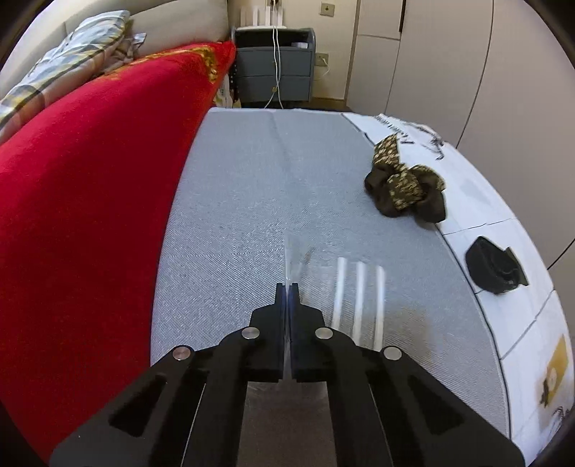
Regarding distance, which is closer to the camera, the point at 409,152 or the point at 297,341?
the point at 297,341

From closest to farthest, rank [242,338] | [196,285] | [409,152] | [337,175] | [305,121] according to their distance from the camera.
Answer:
[242,338] < [196,285] < [337,175] < [409,152] < [305,121]

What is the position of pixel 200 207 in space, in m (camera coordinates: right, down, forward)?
(-0.074, -0.023, 0.176)

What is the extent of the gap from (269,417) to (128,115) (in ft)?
0.761

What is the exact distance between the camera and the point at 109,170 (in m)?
0.105

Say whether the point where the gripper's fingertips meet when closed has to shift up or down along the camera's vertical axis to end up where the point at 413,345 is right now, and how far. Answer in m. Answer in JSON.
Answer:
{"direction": "down", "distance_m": 0.035}

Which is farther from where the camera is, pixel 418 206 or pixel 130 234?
pixel 418 206

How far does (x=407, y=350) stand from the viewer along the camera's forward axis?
10.9 centimetres

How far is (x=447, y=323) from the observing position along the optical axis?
0.119 metres

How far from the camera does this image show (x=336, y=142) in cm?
26.5

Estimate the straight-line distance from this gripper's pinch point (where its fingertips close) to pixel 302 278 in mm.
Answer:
15

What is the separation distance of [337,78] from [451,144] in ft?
2.953

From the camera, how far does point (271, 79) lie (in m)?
0.752

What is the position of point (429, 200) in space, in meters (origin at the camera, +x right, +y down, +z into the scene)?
(0.118, -0.028, 0.156)

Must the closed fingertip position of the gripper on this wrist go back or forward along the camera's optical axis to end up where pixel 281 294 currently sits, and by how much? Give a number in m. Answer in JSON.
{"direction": "back", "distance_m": 0.020}

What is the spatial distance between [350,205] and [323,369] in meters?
0.149

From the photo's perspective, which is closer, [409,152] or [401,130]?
[409,152]

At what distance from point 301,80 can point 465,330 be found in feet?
3.246

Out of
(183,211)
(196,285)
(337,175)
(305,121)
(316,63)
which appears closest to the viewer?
(196,285)

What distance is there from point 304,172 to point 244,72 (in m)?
0.791

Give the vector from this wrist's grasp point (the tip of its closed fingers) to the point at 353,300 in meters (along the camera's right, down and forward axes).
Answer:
(0.041, 0.007, 0.001)

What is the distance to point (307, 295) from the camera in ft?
0.436

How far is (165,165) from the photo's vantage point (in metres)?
0.180

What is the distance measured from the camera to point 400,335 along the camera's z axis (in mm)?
116

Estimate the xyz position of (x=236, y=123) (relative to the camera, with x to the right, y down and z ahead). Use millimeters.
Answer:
(-75, -164, 291)

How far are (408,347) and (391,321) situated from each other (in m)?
0.021

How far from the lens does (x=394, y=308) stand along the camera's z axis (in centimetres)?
12.8
